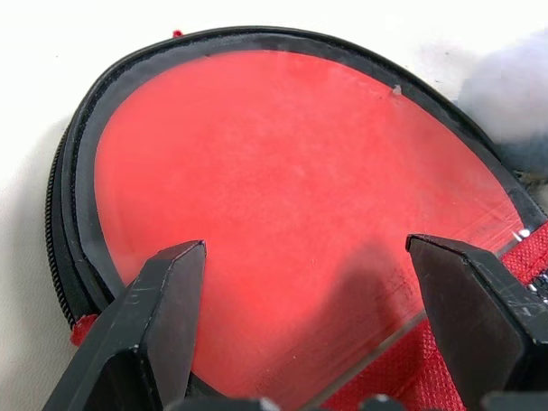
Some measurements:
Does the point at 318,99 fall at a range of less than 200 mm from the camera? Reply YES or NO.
YES
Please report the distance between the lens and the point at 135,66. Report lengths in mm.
roughly 137 mm
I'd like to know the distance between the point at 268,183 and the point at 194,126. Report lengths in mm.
roughly 36 mm
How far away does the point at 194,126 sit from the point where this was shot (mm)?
roughly 133 mm
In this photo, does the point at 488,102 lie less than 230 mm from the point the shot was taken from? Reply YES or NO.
YES
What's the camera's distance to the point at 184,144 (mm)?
roughly 127 mm
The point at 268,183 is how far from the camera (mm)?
roughly 128 mm
